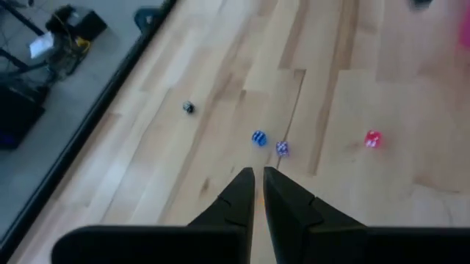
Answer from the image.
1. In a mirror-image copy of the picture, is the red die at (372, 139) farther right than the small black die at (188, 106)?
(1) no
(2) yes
1
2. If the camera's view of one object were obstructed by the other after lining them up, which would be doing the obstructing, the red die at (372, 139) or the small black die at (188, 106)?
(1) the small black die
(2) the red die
2
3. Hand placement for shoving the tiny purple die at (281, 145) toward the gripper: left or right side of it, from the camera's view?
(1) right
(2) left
1
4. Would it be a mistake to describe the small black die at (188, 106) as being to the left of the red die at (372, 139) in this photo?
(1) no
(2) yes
1
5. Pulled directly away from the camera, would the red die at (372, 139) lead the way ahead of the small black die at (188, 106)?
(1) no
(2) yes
1
